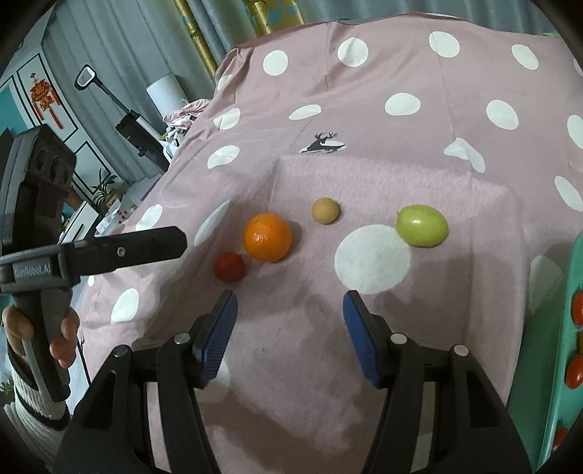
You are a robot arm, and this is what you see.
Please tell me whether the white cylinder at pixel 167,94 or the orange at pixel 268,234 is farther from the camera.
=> The white cylinder
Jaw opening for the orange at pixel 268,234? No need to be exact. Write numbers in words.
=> Two inches
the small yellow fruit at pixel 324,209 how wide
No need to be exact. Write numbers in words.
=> One inch
